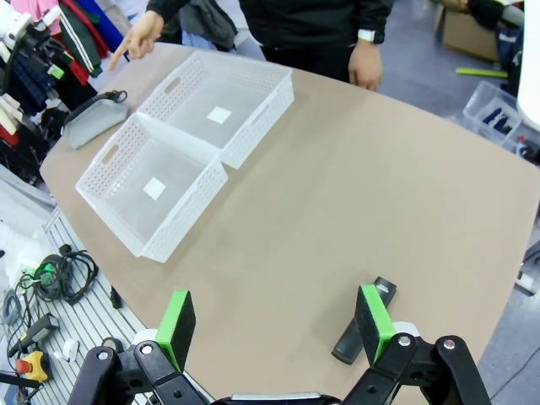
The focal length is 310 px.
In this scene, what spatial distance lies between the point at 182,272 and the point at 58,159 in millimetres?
642

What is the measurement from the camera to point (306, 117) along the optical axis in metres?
0.57

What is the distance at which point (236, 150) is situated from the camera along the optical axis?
1.713ft

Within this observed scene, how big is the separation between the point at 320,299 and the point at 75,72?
6.042 feet

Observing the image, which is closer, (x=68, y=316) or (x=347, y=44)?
(x=347, y=44)

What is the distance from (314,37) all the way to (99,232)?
2.143 ft

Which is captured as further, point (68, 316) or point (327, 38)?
point (68, 316)

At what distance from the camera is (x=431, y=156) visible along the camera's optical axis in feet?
1.51

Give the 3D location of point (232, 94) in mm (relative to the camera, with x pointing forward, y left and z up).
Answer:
(656, 86, 257)

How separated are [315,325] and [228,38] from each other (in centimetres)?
212.8

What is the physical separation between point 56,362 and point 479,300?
3.191 ft

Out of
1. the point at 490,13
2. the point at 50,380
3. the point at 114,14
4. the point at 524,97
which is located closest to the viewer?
the point at 524,97

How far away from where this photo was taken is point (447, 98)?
1576 mm

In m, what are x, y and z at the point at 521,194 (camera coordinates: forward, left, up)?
(0.383, -0.412, 0.023)

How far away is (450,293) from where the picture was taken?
364 mm

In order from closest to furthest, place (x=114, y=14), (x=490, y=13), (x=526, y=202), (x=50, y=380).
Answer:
(x=526, y=202)
(x=50, y=380)
(x=490, y=13)
(x=114, y=14)

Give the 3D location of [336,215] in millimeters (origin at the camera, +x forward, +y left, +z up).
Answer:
(465, -101, -11)

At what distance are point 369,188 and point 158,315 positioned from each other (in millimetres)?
405

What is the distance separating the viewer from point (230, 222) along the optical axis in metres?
0.51

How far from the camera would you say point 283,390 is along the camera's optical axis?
369mm

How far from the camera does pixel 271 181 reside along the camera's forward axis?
525 mm

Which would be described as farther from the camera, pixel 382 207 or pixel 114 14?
pixel 114 14

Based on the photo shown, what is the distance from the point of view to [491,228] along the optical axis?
15.00 inches
